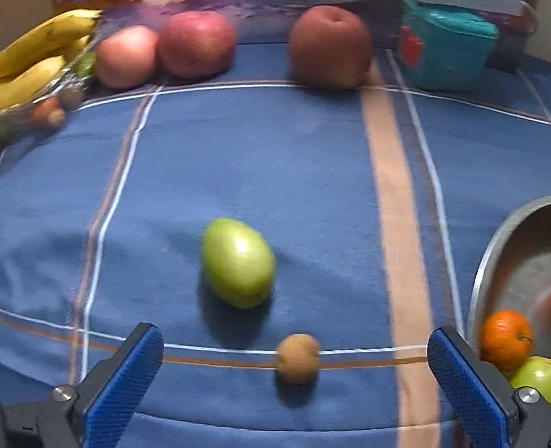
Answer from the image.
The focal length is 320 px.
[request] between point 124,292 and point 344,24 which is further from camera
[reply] point 344,24
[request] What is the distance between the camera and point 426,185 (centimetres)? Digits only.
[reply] 20.9
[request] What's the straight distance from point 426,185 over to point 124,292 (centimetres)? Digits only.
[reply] 21.9
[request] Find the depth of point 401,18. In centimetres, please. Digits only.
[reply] 27.7
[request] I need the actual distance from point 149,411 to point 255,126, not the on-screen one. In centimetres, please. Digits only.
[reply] 21.5
